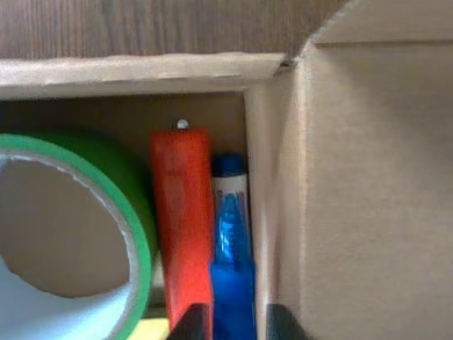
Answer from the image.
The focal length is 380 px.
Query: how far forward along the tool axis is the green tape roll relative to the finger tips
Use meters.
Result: 0.038 m
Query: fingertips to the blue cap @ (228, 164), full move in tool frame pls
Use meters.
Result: left 0.005 m; up 0.010 m; forward 0.080 m
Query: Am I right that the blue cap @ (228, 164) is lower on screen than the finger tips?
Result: no
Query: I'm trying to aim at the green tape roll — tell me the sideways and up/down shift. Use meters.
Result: left 0.088 m; down 0.046 m
